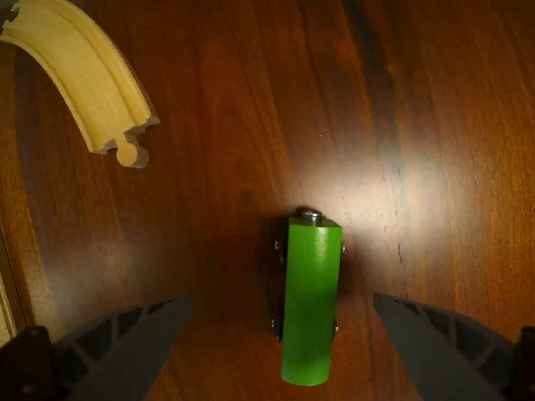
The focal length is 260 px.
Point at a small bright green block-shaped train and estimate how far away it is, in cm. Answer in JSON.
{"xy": [310, 299], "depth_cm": 10.5}
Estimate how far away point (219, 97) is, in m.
0.131
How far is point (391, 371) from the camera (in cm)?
15.0
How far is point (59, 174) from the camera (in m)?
0.139
